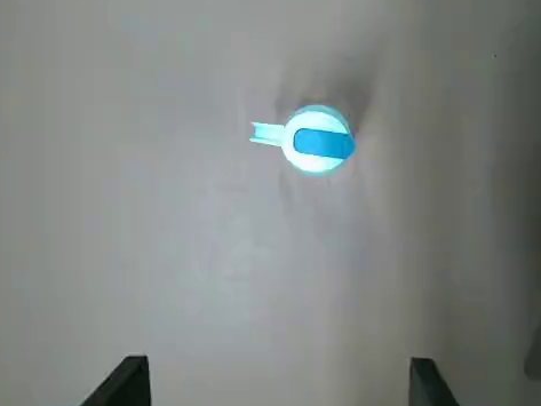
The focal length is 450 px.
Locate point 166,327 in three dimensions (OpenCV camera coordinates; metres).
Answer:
(-0.151, 0.182, 0.652)

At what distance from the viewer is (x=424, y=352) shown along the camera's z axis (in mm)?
612

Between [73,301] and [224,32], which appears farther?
[73,301]

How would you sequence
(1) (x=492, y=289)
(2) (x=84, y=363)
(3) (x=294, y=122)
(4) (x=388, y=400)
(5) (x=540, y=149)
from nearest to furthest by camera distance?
(3) (x=294, y=122), (5) (x=540, y=149), (1) (x=492, y=289), (4) (x=388, y=400), (2) (x=84, y=363)

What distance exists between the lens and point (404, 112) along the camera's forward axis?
0.56 meters

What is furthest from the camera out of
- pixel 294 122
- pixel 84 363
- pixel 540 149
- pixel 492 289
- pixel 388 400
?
pixel 84 363

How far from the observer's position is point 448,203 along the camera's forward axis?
57.3 cm

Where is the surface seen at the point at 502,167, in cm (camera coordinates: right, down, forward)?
(30.3, -4.7, 55.7)

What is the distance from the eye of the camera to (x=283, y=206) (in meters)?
0.60

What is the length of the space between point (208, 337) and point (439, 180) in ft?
1.29

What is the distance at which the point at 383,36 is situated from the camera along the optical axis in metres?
0.55

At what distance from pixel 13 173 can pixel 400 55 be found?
21.39 inches

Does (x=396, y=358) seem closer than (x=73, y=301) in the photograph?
Yes

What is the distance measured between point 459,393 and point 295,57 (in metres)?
0.53

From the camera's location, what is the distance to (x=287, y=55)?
568mm

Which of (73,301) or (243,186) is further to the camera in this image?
(73,301)

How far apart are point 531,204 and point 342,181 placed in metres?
0.25

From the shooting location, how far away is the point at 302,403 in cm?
64.7

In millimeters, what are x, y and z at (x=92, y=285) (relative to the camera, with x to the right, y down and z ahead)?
(-255, 119, 654)

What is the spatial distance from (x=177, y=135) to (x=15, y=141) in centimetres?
22.4

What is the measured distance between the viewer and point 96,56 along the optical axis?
1.961ft

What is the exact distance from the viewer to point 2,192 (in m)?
0.65

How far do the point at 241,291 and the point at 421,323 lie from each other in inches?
10.14
